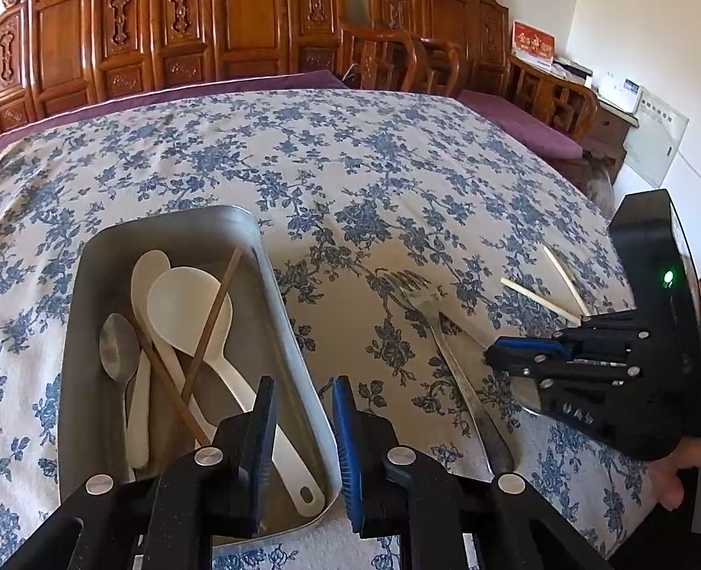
> Which is the far one, the surface at (263, 309) or the surface at (319, 13)?
A. the surface at (263, 309) B. the surface at (319, 13)
B. the surface at (319, 13)
> For my depth test, please say which of the surface at (464, 160) and the surface at (545, 79) is the farther object.
A. the surface at (545, 79) B. the surface at (464, 160)
A. the surface at (545, 79)
> What's the straight distance from the surface at (50, 161) over to the surface at (464, 160)?
A. 13 in B. 45 in C. 7 in D. 24 in
D. 24 in
> need distance the surface at (263, 309) to the surface at (319, 13)
A. 143 in B. 51 in C. 241 in D. 85 in
B. 51 in
> What's the z-distance of the surface at (50, 161) from the camera?
A. 8 in B. 51 in C. 28 in D. 15 in
D. 15 in
> camera to the surface at (376, 71) distance pls
A. 37 in B. 56 in
A. 37 in
> Find the depth of the surface at (49, 37).
A. 28 in B. 17 in C. 46 in D. 10 in
A. 28 in
